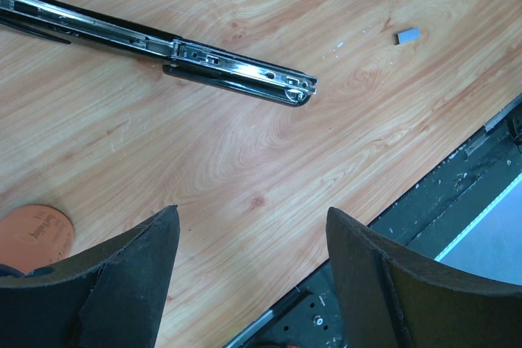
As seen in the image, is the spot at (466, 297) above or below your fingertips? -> In the image, the spot at (466, 297) is below the fingertips.
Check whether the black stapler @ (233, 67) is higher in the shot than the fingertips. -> Yes.
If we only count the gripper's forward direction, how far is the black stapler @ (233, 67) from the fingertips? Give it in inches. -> Along the gripper's pointing direction, the black stapler @ (233, 67) lies ahead of the fingertips by 6.7 inches.
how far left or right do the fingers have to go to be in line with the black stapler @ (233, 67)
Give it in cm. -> Lining my fingers up with the black stapler @ (233, 67) takes a sideways move of 1.9 centimeters to the left.
